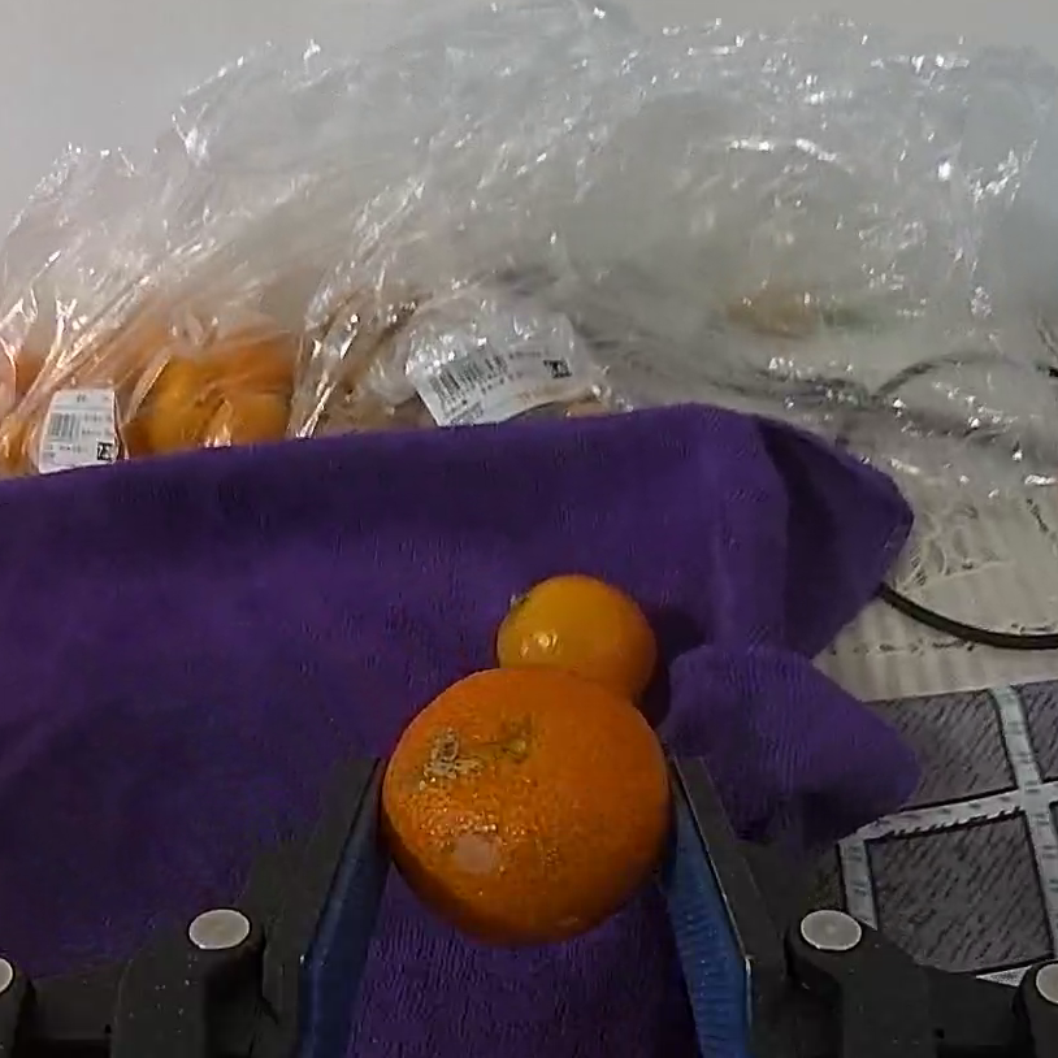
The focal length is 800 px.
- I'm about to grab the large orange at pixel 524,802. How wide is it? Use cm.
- 3.9 centimeters
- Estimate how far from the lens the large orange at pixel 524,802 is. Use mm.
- 98 millimeters
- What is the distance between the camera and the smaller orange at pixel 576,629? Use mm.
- 163 millimeters
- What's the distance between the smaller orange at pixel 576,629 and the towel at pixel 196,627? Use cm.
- 12.3 centimeters
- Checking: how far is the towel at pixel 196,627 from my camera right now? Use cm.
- 22.3 centimeters
